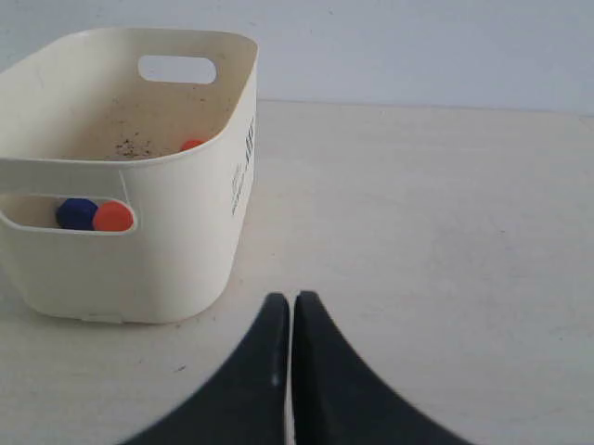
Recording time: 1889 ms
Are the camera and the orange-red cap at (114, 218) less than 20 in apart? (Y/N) Y
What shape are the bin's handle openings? They are long slots with rounded corners.
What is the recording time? 1889 ms
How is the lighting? Soft and fairly even.
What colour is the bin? The bin is cream or off-white.
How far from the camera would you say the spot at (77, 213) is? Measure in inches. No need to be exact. 16
